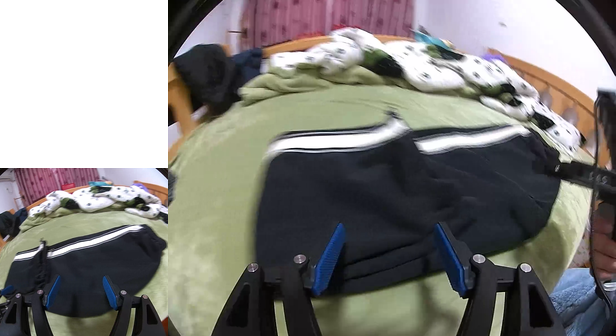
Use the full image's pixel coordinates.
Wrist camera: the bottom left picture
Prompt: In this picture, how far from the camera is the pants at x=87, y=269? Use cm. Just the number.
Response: 22.5

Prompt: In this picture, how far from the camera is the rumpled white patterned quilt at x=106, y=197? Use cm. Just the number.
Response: 53.6

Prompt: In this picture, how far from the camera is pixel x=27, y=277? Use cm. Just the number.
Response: 23.2

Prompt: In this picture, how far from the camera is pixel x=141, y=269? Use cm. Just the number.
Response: 17.3

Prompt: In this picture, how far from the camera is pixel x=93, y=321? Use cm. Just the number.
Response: 12.7

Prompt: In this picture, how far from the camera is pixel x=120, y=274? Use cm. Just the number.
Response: 18.5

